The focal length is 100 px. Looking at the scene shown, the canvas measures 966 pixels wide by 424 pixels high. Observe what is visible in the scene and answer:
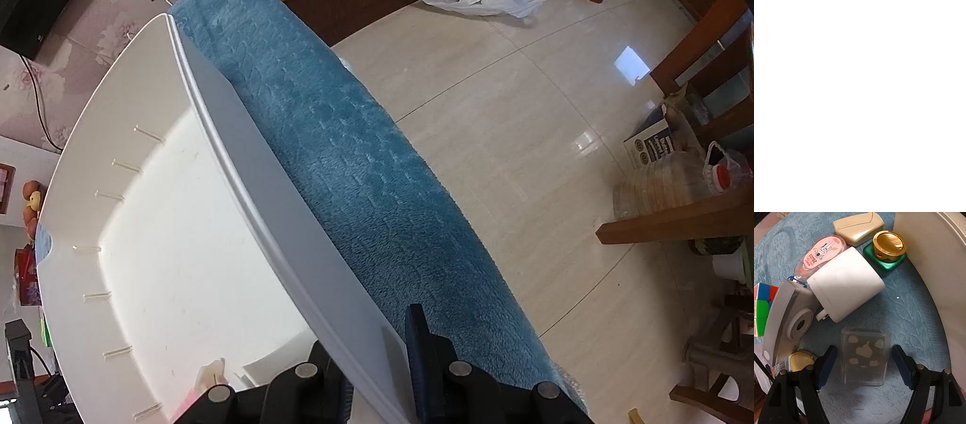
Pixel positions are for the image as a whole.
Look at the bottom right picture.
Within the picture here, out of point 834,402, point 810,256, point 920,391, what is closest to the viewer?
point 920,391

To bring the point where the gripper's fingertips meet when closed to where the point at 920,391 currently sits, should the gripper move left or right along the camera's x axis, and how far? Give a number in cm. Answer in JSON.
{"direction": "right", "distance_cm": 3.5}

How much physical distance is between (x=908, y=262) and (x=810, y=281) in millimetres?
156

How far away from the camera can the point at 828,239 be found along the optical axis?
0.409 feet

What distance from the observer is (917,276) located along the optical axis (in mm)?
138

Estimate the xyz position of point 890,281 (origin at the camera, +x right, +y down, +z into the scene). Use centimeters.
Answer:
(4.6, -5.6, 14.1)

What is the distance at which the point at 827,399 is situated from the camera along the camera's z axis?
0.17m

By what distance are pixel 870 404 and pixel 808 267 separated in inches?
11.77

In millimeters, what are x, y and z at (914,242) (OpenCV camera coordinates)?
(72, -104, 91)

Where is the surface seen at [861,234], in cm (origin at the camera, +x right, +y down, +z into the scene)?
(0.1, -13.4, 12.0)

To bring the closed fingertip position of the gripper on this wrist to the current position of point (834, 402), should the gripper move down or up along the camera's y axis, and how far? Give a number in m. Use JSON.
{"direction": "down", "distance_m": 0.157}

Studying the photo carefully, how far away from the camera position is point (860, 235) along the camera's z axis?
0.397 ft

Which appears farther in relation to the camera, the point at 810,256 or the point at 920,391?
the point at 810,256

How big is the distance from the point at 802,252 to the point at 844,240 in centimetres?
9.6

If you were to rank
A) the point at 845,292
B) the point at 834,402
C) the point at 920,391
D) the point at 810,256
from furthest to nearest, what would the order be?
the point at 834,402 > the point at 810,256 > the point at 845,292 > the point at 920,391

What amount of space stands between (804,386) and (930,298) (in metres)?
0.20

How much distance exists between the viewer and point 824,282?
0.11 metres

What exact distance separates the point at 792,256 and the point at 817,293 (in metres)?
0.15

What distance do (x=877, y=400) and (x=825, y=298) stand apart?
0.22 meters

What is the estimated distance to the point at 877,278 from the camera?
10.6 centimetres

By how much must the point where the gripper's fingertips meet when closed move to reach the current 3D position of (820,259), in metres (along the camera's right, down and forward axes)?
(-0.067, -0.130, 0.000)

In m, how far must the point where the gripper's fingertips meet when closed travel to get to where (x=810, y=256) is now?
0.17

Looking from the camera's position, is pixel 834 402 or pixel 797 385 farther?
pixel 834 402

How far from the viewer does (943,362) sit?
0.14m

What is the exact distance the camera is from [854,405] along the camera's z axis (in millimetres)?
164

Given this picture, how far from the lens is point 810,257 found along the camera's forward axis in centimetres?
12.9
